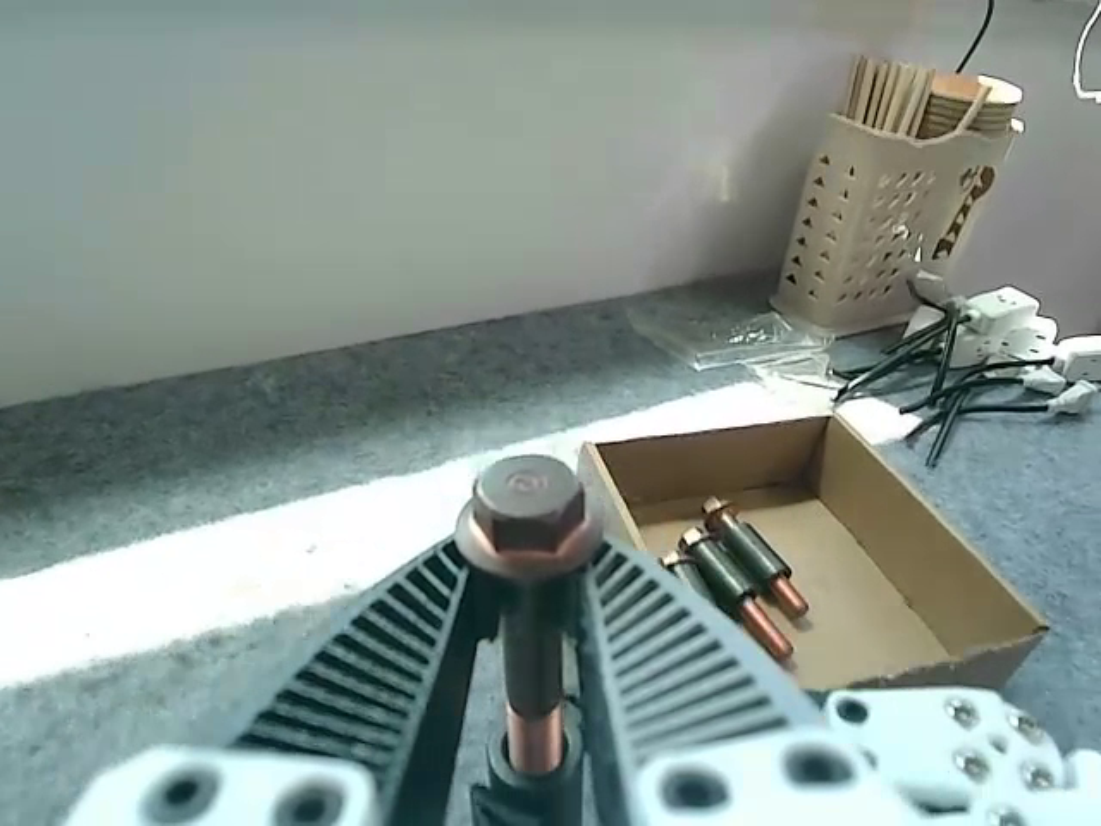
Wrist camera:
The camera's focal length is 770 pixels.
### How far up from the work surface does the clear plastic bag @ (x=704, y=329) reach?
About 15 mm

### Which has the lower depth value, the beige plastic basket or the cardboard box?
The cardboard box

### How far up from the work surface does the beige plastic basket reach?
About 144 mm

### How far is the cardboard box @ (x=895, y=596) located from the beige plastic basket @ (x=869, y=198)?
About 293 mm

